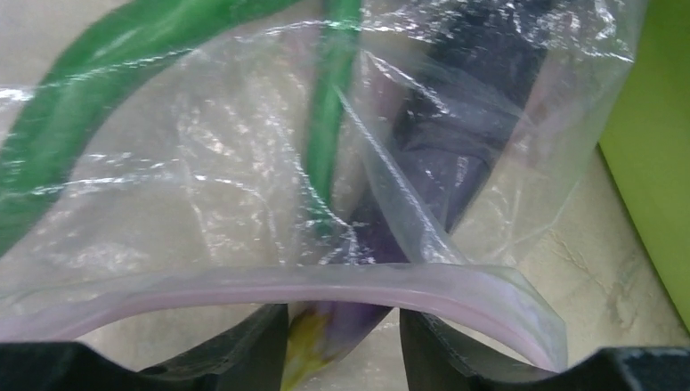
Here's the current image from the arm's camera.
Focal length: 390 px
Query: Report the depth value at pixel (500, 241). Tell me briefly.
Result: Around 19.8 centimetres.
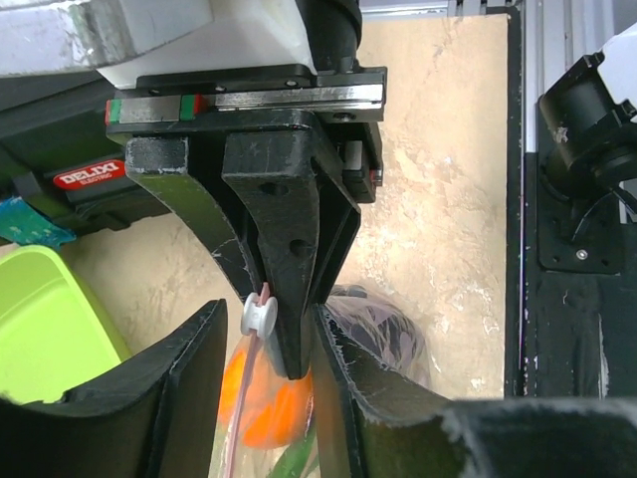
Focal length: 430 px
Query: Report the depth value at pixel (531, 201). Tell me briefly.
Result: Around 45.8 centimetres.
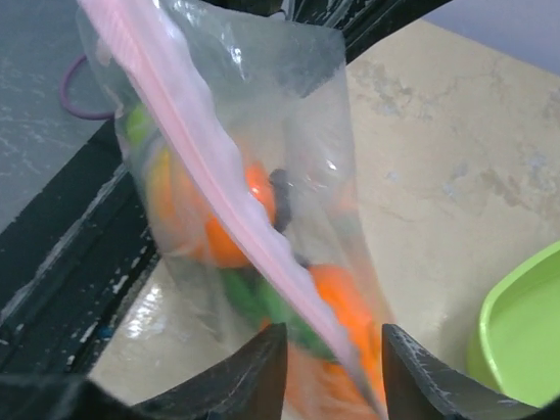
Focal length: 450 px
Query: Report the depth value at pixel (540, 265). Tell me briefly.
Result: Around 37.6 centimetres.
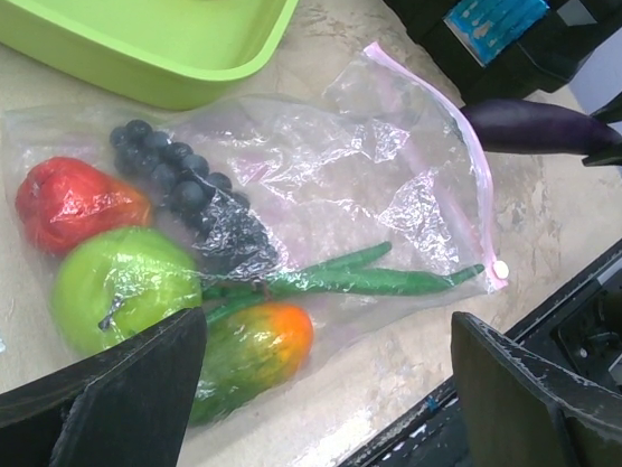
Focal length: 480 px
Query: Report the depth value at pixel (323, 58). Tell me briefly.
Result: Around 49.2 centimetres.
